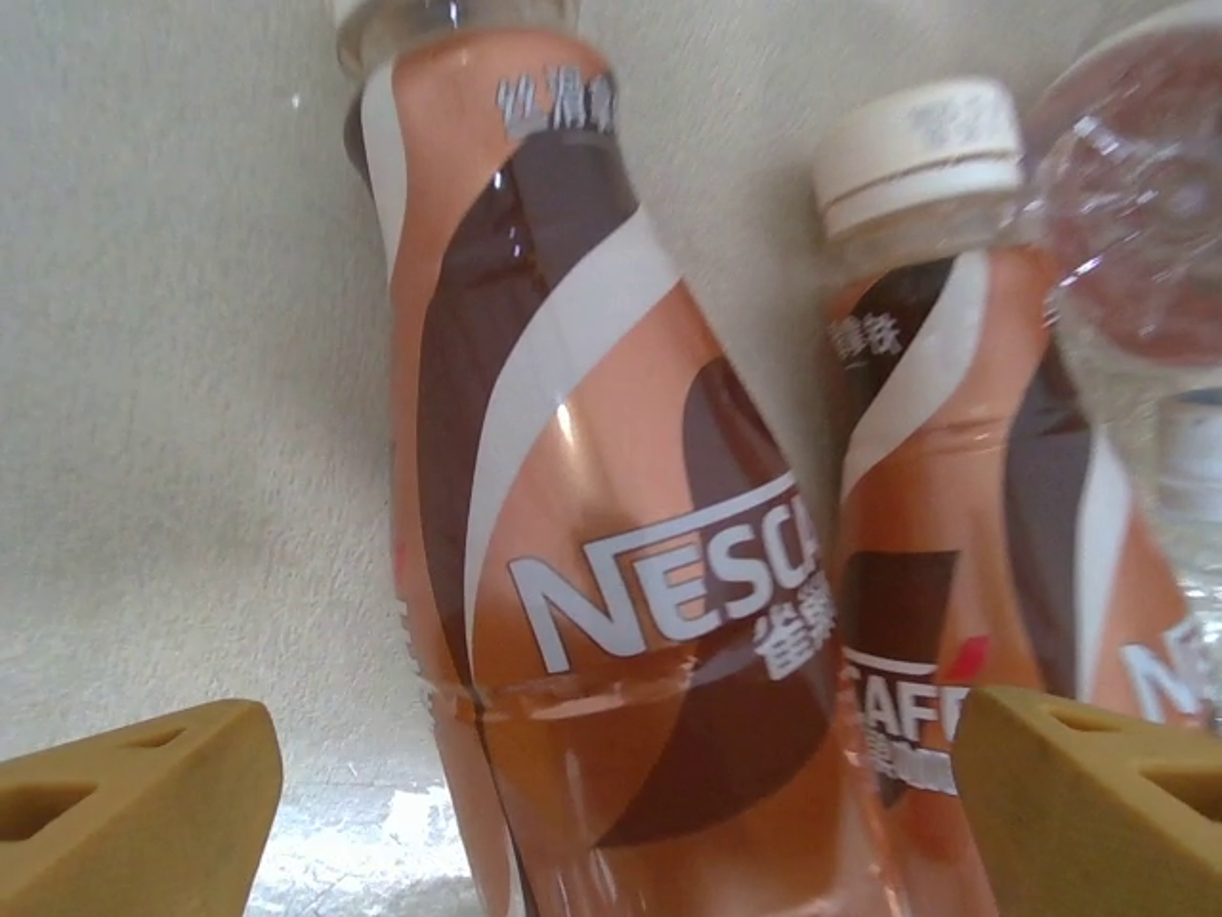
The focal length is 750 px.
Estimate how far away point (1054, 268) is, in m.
0.120
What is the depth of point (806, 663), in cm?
8.7
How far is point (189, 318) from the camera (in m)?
0.113
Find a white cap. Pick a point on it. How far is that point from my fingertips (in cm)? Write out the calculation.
Where the fingertips would meet: at (609, 725), depth ≈ 9.4 cm
White cap: at (940, 142), depth ≈ 11.4 cm
Ahead = object depth - fingertip depth = 11.4 - 9.4 = 2.0 cm
Right of the fingertips ≈ 5.1 cm
Down from the fingertips ≈ -8.3 cm
Distance = √(ahead² + right² + down²) = √(2.0² + 5.1² + (-8.3)²) = 9.9 cm
